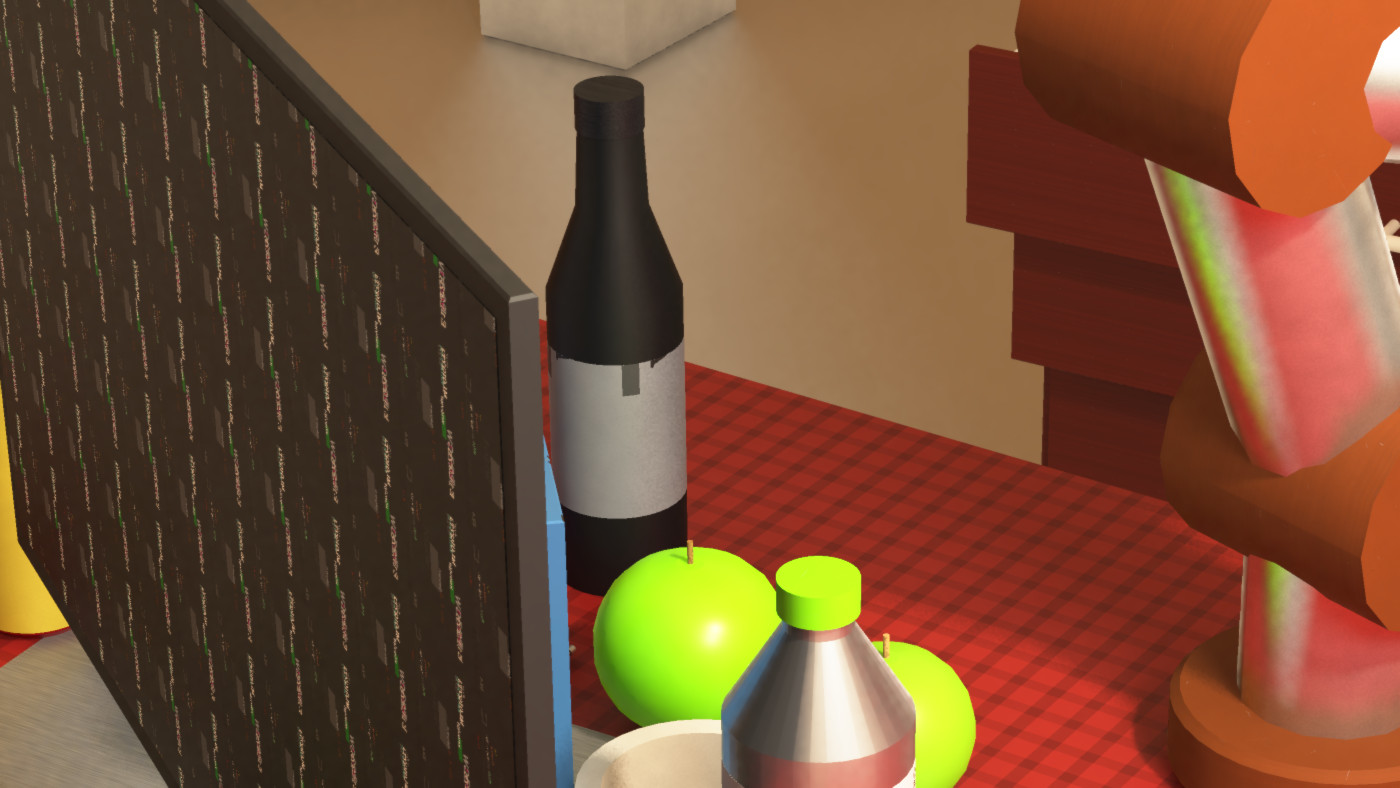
How far from the camera would you say the bottle at (818,695) is?
4.4 feet.

What's the camera depth reading for pixel (945,207)?
14.3 feet.

How much more distant from the viewpoint is pixel (1267,757) than pixel (495,749)?
1.5 feet.

What's the z-distance of pixel (1272,606) from the camera?
5.0 feet.

